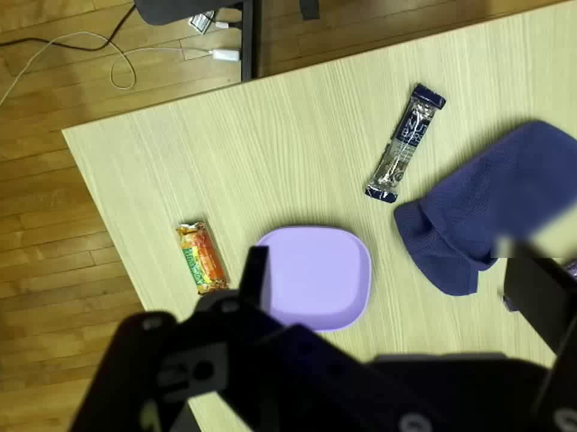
Question: Where would the orange-green snack packet be in the camera's coordinate system (x forward, y right, z up)? Give x, y, z in cm.
Answer: (65.6, -15.7, -7.3)

